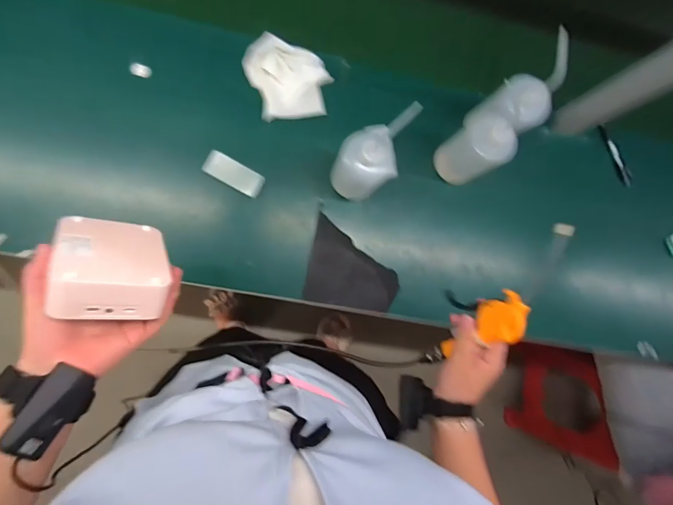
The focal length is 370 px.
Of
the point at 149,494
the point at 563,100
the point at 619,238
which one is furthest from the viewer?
the point at 619,238

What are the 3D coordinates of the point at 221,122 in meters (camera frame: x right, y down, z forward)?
(-0.211, -0.239, 0.684)

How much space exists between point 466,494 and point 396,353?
1.005 meters

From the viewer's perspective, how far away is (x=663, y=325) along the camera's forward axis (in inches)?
29.36

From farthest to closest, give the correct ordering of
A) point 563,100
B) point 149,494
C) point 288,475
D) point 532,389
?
point 532,389 > point 563,100 > point 288,475 > point 149,494

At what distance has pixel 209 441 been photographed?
0.842 ft

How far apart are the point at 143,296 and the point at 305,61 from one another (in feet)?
1.585

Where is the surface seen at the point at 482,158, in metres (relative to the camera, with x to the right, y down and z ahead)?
(0.219, -0.141, 0.558)

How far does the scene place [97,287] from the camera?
33.3 cm

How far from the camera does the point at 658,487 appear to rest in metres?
0.851

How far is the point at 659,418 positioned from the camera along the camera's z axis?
830mm

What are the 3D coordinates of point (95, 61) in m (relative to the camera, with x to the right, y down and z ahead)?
(-0.391, -0.311, 0.602)

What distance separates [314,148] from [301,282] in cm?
25.6

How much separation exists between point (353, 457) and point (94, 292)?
26.1 centimetres

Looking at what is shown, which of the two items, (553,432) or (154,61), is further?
(553,432)

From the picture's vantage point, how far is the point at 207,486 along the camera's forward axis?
0.226 meters

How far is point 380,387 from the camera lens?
0.667m

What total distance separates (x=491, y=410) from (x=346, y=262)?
1.122 m

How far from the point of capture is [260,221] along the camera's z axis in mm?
676

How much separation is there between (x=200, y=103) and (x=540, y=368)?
1.314 metres

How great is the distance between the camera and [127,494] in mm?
213

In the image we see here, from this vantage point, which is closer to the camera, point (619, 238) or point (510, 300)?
point (510, 300)

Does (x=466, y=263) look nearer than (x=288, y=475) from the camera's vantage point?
No
